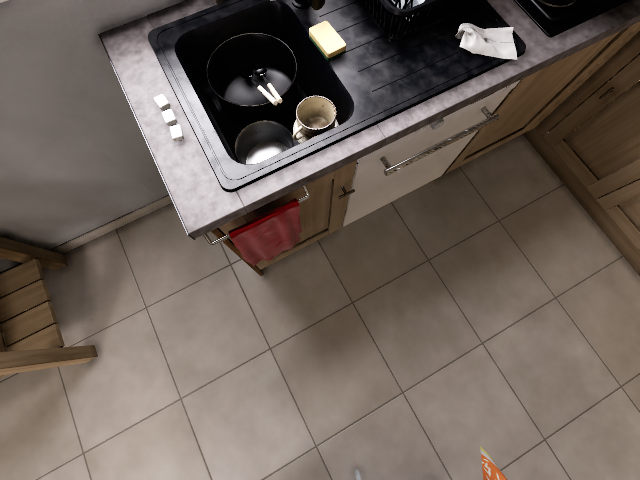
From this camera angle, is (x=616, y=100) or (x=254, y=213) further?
(x=616, y=100)

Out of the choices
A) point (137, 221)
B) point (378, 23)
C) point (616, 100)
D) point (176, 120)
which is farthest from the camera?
point (137, 221)

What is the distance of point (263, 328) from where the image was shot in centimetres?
150.8

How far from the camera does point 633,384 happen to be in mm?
1450

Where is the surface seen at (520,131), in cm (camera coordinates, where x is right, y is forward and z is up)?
(103.5, 160.3, 56.0)

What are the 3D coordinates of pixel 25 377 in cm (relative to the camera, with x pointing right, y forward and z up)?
(-136.9, 144.3, -63.9)

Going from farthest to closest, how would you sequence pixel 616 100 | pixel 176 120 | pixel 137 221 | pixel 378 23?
pixel 137 221, pixel 616 100, pixel 378 23, pixel 176 120

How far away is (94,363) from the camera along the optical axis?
146.1 cm

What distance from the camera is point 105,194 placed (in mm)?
1392

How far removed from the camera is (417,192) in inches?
67.29

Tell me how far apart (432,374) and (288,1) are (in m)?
1.553

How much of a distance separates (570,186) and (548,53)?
1.170 m

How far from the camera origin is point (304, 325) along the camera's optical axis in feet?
4.965

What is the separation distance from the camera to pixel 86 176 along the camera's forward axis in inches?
49.23

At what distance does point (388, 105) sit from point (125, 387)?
1.616 m

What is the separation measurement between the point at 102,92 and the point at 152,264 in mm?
864

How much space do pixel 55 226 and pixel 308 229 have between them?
1.160 meters

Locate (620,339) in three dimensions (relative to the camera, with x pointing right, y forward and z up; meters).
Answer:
(1.456, 1.504, -0.482)

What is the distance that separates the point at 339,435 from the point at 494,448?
0.688m

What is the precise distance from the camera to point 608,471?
4.440ft

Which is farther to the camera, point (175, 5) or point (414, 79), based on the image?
point (175, 5)

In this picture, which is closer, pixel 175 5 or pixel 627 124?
pixel 175 5

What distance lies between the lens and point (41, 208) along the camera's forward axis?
128.1 centimetres
